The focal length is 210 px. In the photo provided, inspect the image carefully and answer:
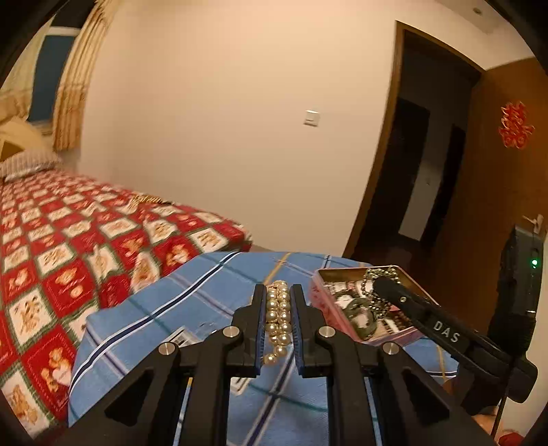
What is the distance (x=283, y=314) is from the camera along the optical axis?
4.48 inches

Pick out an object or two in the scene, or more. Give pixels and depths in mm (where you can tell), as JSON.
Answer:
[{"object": "dark doorway", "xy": [427, 171], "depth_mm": 2371}, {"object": "cream pearl necklace", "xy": [278, 314]}, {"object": "blue checked cloth", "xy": [212, 292], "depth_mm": 282}, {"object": "chain", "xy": [377, 308]}, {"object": "red patterned quilt", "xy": [69, 247]}, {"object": "tin", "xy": [322, 302], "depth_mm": 283}]

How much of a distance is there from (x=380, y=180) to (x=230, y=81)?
7.511 feet

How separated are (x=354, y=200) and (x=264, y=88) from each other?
94.9 centimetres

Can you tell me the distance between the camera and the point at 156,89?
122.7 centimetres

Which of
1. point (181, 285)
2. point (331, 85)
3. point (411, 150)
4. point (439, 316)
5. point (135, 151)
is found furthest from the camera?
point (411, 150)

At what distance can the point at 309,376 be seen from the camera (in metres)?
0.069

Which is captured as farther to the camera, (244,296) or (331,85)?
(331,85)

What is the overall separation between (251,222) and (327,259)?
109.8 cm

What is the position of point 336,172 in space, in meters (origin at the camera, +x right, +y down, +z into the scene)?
(0.375, -0.407, 1.251)

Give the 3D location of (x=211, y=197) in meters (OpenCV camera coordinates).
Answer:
(-0.476, -0.291, 1.481)

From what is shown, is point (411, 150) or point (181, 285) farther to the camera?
point (411, 150)

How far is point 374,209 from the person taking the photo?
2751mm

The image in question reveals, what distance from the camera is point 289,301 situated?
12.1 cm

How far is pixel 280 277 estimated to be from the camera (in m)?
0.349

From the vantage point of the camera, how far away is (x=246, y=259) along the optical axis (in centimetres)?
36.7

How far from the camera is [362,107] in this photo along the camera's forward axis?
1.058m

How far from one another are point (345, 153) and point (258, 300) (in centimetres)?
129.8
